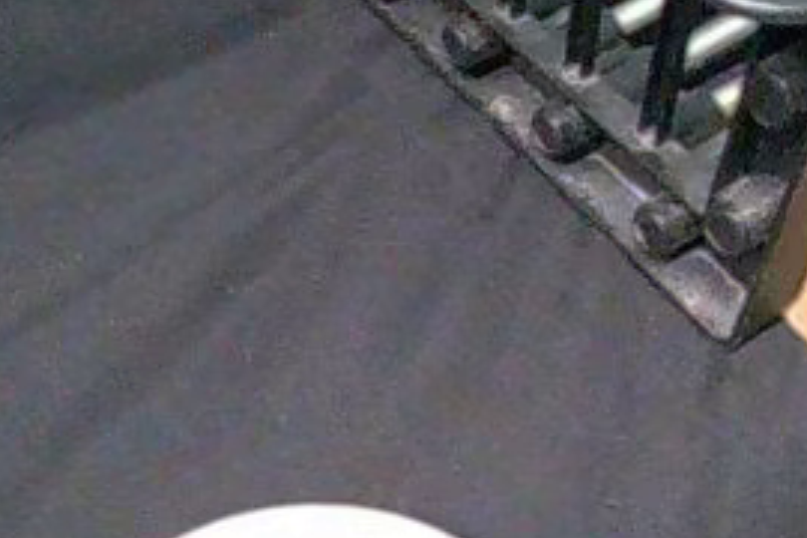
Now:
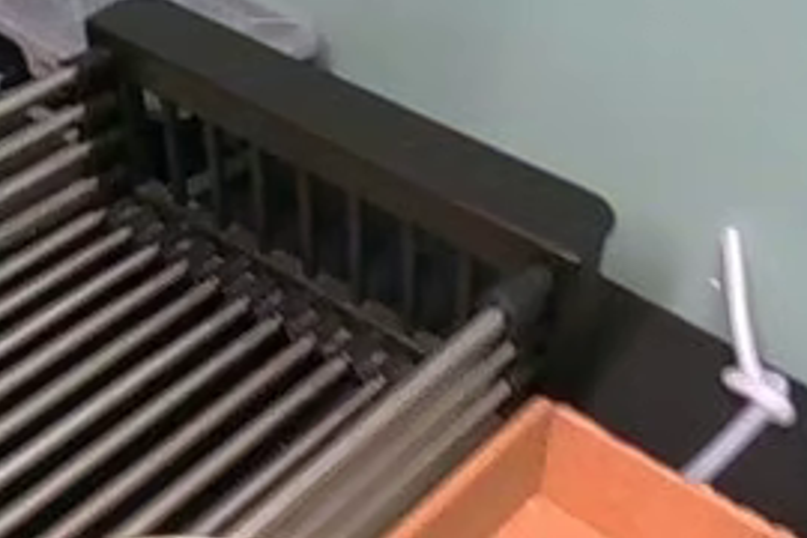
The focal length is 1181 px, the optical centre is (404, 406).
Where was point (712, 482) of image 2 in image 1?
out of view
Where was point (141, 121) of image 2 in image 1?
out of view
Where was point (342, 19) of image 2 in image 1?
out of view
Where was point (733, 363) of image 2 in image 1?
out of view
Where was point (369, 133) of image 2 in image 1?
out of view
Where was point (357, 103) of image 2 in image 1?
out of view
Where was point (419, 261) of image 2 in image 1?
out of view
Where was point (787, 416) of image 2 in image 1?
out of view
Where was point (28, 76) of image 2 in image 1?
out of view
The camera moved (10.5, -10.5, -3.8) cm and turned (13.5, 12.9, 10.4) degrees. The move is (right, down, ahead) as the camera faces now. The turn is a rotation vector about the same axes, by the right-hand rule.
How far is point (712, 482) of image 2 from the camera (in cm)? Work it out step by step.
In image 1: out of view, so can't triangulate
Depth ≈ 38.7 cm
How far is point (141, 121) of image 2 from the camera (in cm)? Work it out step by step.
In image 1: out of view, so can't triangulate
Depth ≈ 44.5 cm
